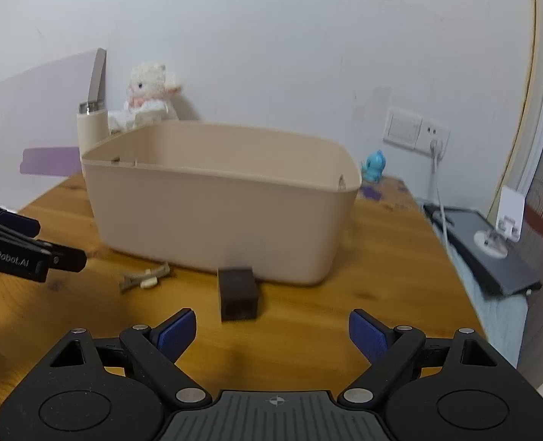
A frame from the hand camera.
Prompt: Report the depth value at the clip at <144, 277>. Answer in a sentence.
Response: The range from the camera to the clip at <144, 277> is 26.9 cm.

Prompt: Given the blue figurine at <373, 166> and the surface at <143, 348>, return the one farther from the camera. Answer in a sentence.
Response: Of the blue figurine at <373, 166> and the surface at <143, 348>, the one farther from the camera is the blue figurine at <373, 166>.

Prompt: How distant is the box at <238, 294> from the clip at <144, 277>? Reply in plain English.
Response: Straight-line distance, the clip at <144, 277> to the box at <238, 294>: 10.9 cm.

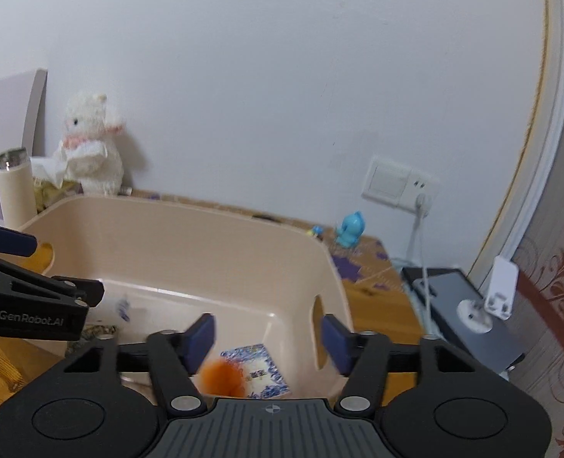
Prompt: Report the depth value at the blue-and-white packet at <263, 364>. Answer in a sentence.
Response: The range from the camera to the blue-and-white packet at <263, 364> is 25.1 cm.

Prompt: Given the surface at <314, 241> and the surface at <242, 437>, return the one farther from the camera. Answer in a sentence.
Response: Of the surface at <314, 241> and the surface at <242, 437>, the one farther from the camera is the surface at <314, 241>.

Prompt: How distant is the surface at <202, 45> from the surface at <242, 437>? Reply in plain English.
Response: Straight-line distance, the surface at <242, 437> to the surface at <202, 45>: 59.0 cm.

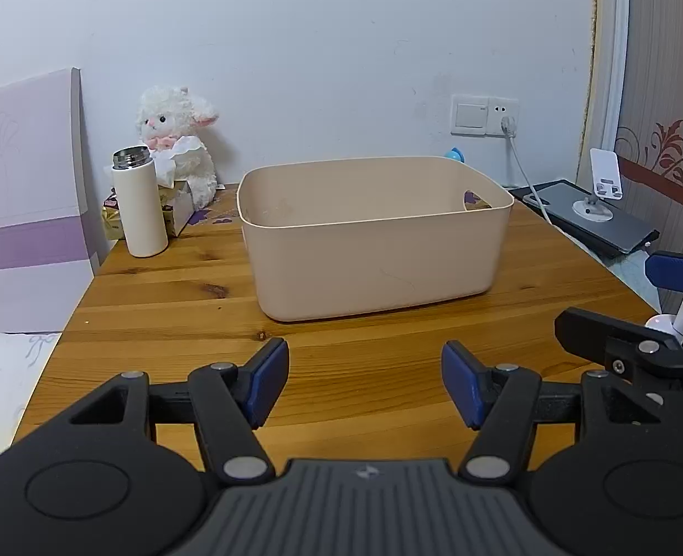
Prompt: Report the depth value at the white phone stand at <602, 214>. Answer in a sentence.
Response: The range from the camera to the white phone stand at <602, 214> is 77.5 cm.

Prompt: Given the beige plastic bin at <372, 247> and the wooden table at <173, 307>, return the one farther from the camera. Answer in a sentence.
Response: Of the beige plastic bin at <372, 247> and the wooden table at <173, 307>, the one farther from the camera is the wooden table.

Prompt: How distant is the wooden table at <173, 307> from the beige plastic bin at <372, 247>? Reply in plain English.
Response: Straight-line distance, the beige plastic bin at <372, 247> to the wooden table at <173, 307>: 25.1 cm.

